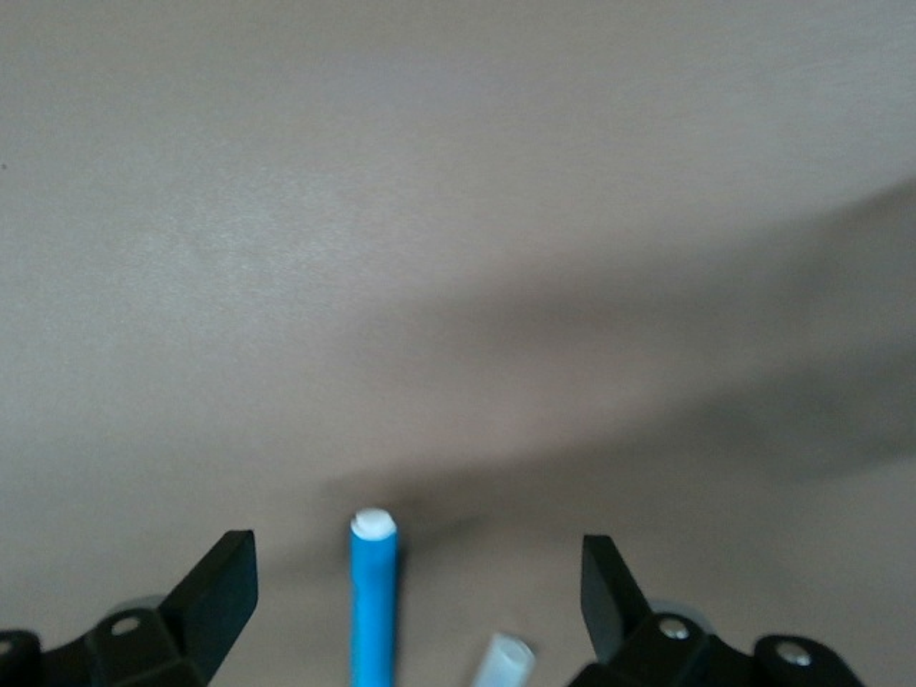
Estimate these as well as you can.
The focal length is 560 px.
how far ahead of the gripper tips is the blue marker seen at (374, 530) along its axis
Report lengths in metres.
Close to 0.030 metres.
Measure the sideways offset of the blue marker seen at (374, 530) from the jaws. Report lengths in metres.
0.020 metres to the left or so.
